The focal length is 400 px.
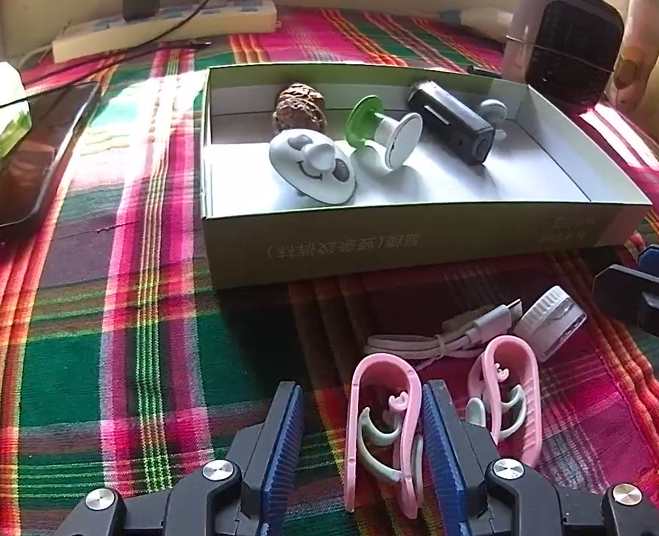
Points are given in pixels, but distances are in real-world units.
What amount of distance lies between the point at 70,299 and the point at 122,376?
46 millimetres

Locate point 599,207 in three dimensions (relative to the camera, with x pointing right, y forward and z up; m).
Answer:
(0.135, 0.169, 0.033)

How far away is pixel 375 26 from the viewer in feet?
1.500

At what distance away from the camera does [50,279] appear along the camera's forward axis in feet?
0.489

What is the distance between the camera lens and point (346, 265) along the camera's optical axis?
0.158 m

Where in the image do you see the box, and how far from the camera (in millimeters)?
(414, 244), 158 millimeters

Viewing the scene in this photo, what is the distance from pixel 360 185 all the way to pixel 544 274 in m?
0.104

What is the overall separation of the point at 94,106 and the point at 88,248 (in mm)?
151

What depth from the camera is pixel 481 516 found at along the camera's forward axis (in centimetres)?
6.3

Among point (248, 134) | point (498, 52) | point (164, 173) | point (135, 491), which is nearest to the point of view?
point (135, 491)

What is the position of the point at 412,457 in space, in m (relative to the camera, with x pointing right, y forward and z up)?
(0.023, 0.105, -0.055)

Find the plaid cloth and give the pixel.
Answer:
[35, 367]

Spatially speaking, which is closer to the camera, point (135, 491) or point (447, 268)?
point (135, 491)

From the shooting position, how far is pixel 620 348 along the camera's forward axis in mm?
154

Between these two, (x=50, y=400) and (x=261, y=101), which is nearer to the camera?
(x=50, y=400)

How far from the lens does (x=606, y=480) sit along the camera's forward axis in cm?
11.2

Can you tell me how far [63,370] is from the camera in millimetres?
124

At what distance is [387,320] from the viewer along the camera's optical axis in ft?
0.506

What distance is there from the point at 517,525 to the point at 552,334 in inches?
3.73
